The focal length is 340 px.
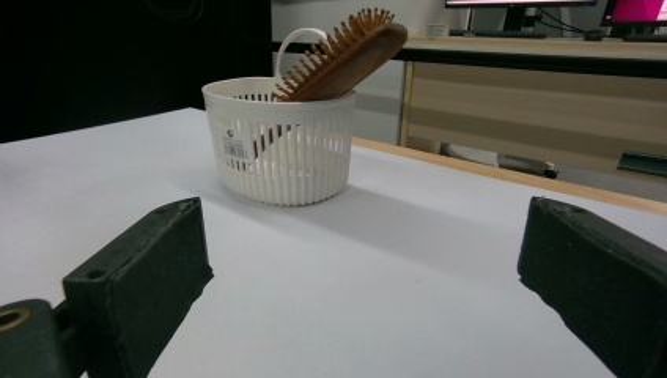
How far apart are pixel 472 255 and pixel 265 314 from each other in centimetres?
16.0

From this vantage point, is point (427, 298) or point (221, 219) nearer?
point (427, 298)

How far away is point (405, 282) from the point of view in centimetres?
23.4

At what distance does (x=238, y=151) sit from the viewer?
0.313 meters

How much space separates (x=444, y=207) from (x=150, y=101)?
1.462m

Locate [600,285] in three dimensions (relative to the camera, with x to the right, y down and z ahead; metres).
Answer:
(0.055, 0.020, 0.070)

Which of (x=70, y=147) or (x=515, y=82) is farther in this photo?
(x=515, y=82)

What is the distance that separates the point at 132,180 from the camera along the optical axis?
15.07 inches

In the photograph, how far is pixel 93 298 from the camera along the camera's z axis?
57 mm

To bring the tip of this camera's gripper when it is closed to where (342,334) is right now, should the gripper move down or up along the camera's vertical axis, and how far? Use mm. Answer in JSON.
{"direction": "down", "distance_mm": 76}

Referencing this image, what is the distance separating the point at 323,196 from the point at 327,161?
0.118 ft

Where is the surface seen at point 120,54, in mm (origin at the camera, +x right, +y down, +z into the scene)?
(-820, -519, 1310)

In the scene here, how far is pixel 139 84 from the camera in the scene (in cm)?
138.9

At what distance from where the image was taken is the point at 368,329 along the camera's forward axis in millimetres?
197

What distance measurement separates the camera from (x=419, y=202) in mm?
342

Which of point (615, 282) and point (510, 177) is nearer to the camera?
point (615, 282)

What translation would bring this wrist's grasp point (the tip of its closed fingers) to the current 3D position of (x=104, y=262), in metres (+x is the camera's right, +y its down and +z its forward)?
(-0.051, 0.007, -0.049)

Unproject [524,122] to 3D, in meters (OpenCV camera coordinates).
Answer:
(0.725, -0.251, 1.283)

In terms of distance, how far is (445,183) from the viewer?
38.5 centimetres

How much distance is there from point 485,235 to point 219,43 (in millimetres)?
1568

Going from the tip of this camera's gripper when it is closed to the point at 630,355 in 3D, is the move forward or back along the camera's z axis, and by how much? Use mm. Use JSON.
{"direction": "back", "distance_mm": 48}

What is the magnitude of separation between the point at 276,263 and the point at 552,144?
52.92 inches

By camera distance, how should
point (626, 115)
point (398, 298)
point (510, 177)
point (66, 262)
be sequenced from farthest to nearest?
point (626, 115), point (510, 177), point (66, 262), point (398, 298)

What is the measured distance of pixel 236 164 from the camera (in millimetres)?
322

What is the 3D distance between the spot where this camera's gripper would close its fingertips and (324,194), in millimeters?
225

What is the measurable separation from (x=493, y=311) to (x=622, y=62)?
3.143 ft

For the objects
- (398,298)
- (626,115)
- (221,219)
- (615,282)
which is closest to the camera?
(615,282)
